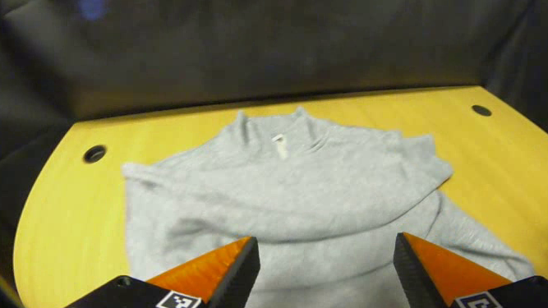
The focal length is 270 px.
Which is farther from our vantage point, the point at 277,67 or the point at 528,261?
the point at 277,67

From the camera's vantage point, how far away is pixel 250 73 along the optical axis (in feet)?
1.506

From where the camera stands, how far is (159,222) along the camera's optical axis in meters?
0.268

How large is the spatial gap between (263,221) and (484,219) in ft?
0.939

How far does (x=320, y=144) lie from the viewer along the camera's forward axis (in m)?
0.390

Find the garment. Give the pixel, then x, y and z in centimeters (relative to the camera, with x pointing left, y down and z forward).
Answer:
(313, 216), at (-4.3, 8.3, 29.6)

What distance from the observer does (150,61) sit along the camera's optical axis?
0.414 meters

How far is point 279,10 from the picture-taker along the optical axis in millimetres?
379

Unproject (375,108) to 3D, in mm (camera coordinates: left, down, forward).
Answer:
(-200, -104, 489)

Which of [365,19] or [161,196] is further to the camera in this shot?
[365,19]

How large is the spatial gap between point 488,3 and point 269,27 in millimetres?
514

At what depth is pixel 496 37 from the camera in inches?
16.50

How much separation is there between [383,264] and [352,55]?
0.412 meters

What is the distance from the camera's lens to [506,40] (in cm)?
42.3

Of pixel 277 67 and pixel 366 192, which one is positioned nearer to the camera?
pixel 366 192

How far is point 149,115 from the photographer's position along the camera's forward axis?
1.634ft

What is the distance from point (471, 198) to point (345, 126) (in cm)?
23.7

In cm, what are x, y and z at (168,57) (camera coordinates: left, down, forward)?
(19.8, -18.5, 41.6)
